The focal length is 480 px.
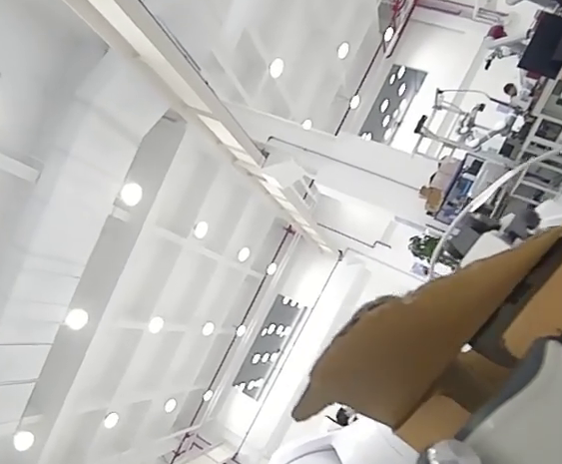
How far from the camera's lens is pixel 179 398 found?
20.774 feet

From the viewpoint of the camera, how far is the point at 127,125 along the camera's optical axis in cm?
426.3

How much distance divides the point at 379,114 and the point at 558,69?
3523 millimetres

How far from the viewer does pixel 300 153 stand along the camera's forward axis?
537.2 cm

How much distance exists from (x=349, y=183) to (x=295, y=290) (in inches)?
90.17

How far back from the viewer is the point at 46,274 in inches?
154.34

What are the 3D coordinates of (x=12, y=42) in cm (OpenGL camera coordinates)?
(-208.0, 147.0, -363.6)

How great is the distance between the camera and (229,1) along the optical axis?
481.7cm

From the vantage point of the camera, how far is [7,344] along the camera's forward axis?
3746mm

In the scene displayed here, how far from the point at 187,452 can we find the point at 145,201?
154.06 inches

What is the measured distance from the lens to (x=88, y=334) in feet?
14.757

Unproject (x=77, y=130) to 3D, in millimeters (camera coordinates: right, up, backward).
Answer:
(-1719, 847, -3930)

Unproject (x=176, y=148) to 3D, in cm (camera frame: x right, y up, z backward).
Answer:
(-108.6, 81.6, -482.8)

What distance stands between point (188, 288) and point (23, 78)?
298.1 centimetres

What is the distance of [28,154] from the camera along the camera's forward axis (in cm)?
391.5

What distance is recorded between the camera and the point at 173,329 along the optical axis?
5810 millimetres
